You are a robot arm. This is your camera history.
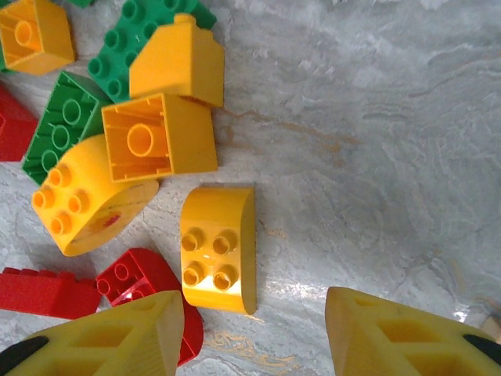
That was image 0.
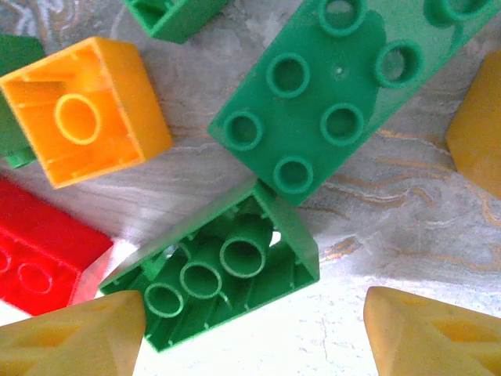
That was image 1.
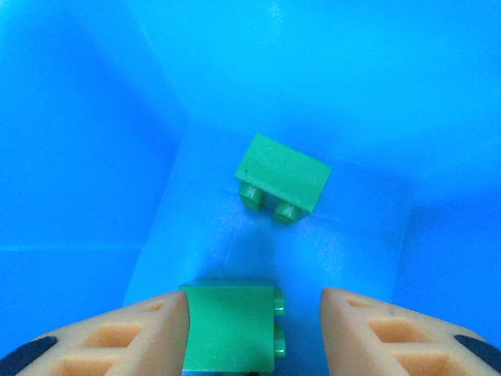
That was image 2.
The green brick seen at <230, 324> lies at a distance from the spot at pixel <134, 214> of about 65 millimeters.
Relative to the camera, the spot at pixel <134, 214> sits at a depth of 138 millimeters.
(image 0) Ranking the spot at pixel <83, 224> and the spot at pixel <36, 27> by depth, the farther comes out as the spot at pixel <36, 27>.
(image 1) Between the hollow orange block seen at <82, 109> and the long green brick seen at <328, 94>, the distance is 65 millimeters.
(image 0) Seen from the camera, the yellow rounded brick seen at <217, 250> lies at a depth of 133 millimeters.
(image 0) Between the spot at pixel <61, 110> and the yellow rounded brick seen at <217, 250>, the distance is 120 millimeters.
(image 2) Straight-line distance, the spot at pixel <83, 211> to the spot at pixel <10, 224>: 27 millimeters.
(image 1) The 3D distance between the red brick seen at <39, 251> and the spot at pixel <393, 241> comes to 115 millimeters.
